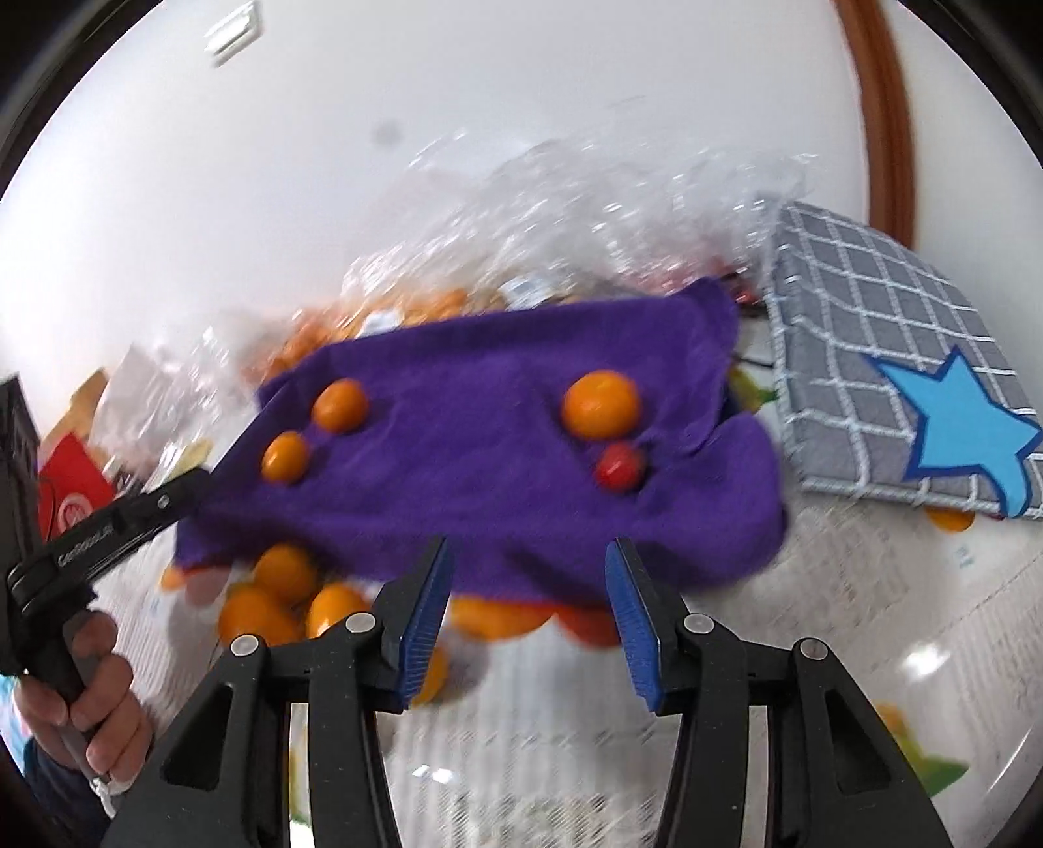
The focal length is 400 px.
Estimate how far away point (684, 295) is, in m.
0.27
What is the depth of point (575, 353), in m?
0.29
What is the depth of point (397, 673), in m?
0.06
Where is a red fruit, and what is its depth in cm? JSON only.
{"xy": [620, 467], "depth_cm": 17.6}
